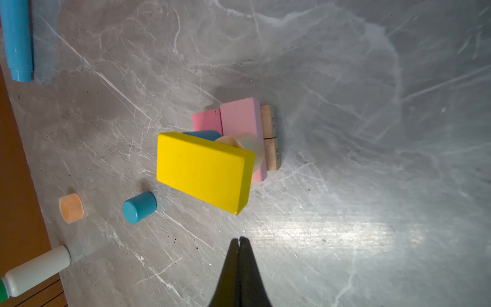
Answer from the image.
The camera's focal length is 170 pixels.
The real width of the blue cylinder seen at [140, 206] is roughly 2.8 cm.
